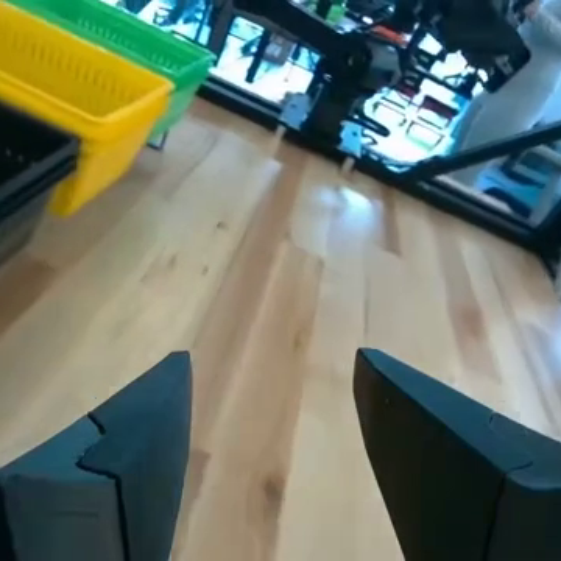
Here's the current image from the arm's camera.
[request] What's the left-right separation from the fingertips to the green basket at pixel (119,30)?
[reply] Left: 4.3 in.
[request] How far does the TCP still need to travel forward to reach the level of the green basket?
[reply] 16.3 in.
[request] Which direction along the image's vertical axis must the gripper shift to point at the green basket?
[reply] Up.
